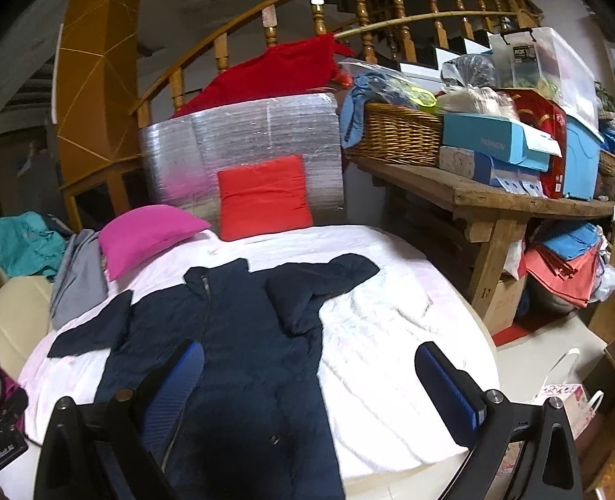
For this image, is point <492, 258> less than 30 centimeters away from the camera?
No
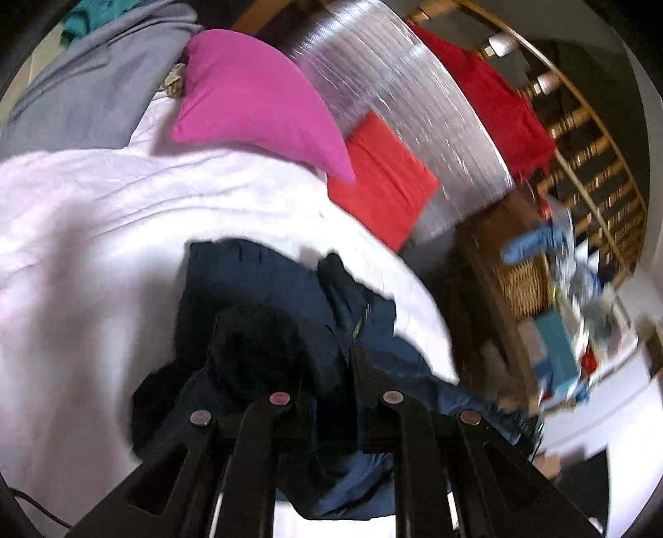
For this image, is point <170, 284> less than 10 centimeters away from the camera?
No
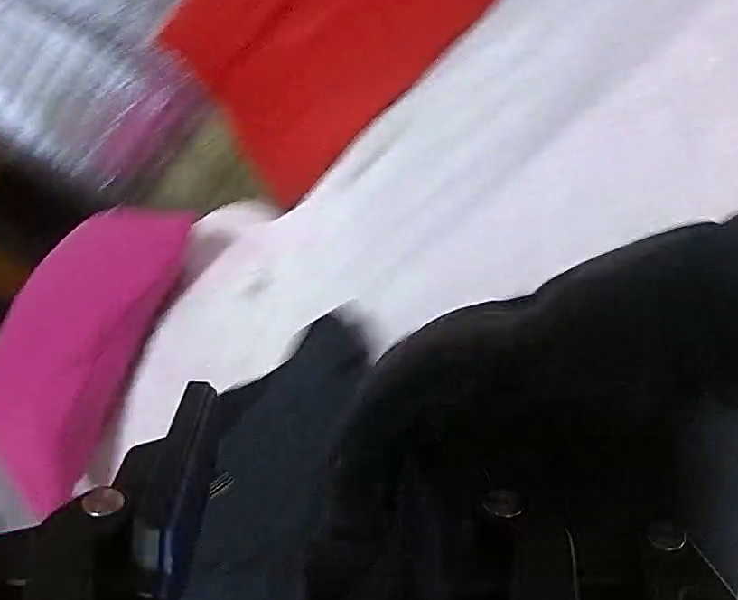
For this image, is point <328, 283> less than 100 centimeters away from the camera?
Yes
